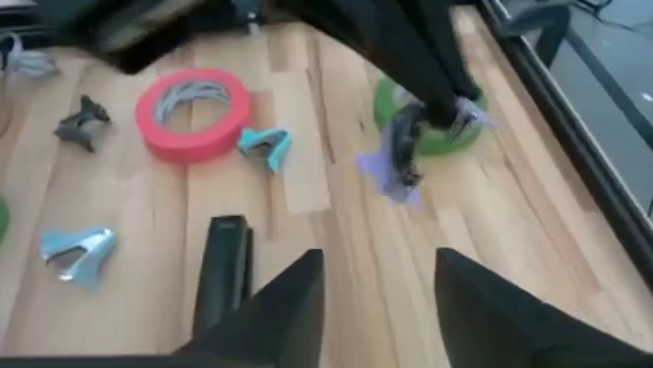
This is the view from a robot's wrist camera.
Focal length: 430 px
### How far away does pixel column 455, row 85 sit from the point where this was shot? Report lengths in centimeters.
Depth: 14.0 cm.

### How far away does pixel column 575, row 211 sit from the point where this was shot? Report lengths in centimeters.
Depth: 39.8 cm.

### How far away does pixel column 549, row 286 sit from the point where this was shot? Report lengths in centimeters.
Depth: 35.4 cm.

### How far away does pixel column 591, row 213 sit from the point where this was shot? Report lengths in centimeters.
Depth: 39.6 cm.

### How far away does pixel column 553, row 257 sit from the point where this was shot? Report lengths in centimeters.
Depth: 37.0 cm.

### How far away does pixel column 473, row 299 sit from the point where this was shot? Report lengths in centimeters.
Depth: 7.9 cm.

